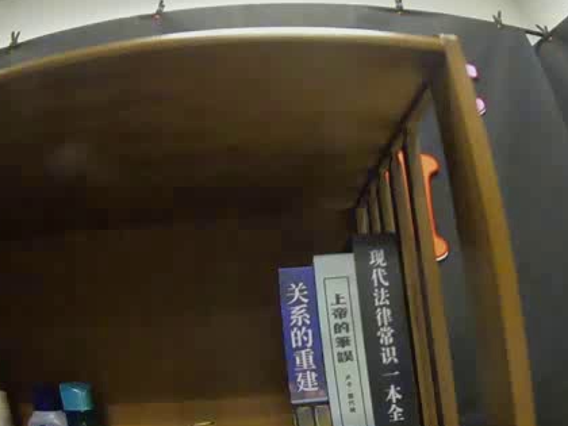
- The spot at 210,405 or the spot at 334,56, farther from camera?
- The spot at 210,405.
- is the spot at 264,345 closer than 30 centimetres to the camera
(yes/no)
- No.
- Is the spot at 294,112 more in the foreground than the spot at 565,345? (yes/no)
- Yes.
- What's the range from the camera to the spot at 244,60? No need to be exact. Say it as you would aloud.
- Thirty-two centimetres.
- Where along the depth axis is the spot at 217,272, counting from the camera? No need to be exact. Say it as you would aloud.
- Sixty-three centimetres.
- What's the 3D distance the spot at 294,112 to the spot at 244,60? No need to be exact. Say it as you would aloud.
- Nine centimetres.
